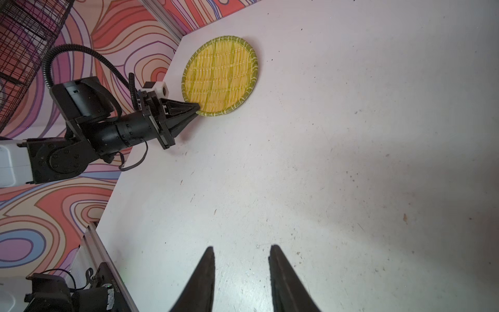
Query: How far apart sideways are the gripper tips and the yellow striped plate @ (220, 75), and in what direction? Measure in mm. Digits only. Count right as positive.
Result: -58
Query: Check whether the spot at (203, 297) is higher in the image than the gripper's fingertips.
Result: no
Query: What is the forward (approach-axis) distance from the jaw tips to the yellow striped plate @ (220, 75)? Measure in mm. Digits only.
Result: 400
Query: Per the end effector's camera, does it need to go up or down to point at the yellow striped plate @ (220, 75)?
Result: up
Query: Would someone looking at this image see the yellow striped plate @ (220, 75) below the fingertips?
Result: no
